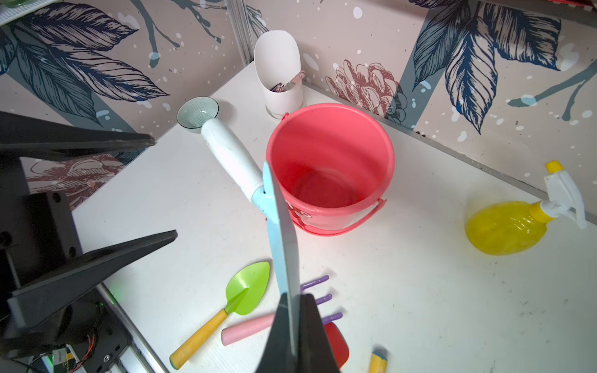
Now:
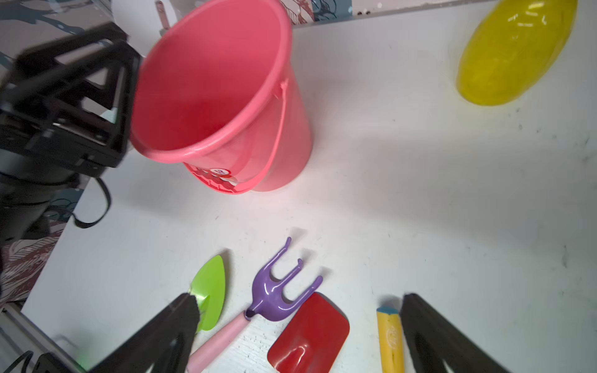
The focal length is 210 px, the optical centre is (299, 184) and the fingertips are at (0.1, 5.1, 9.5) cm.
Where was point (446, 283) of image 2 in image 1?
[421, 353]
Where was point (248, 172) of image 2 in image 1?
[317, 220]
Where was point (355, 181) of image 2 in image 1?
[382, 257]
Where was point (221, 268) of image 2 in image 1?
[267, 273]
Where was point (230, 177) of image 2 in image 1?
[305, 218]
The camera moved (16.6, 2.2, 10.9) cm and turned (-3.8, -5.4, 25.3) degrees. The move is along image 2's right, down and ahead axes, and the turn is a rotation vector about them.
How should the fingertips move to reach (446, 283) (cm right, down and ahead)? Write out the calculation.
Match in image 1: (421, 353)
Lens distortion: small, but non-square pixels can throw off triangulation
Depth by eye ≈ 24.4 cm
Right of the camera ≈ 17.2 cm
Down from the camera ≈ 10.8 cm
Offset = (right, down, depth) − fingertips = (17.2, 10.8, 24.4) − (0.1, 5.1, 9.5) = (17.1, 5.7, 14.9) cm
Between the fingers? no
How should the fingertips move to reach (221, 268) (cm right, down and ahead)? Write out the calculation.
Match in image 1: (267, 273)
Lens distortion: small
With the camera's turn undone = (267, 273) rotated by (3.8, 5.4, -25.3) degrees = (324, 258)
Shift in x = 324 − 221 = 103 px
Pixels from centre = 324 − 299 = 25 px
Depth = (focal length × move right − pixels from centre × move ahead) ÷ shift = (210 × 16.6 − 25 × 10.9) ÷ 103 = (3486 − 272.5) ÷ 103 = 3213.5 ÷ 103 = 31.2 cm
Right of the camera ≈ -11.6 cm
Down from the camera ≈ 11.7 cm
Offset = (right, down, depth) − fingertips = (-11.6, 11.7, 31.2) − (0.1, 5.1, 9.5) = (-11.7, 6.6, 21.7) cm
Between the fingers? no
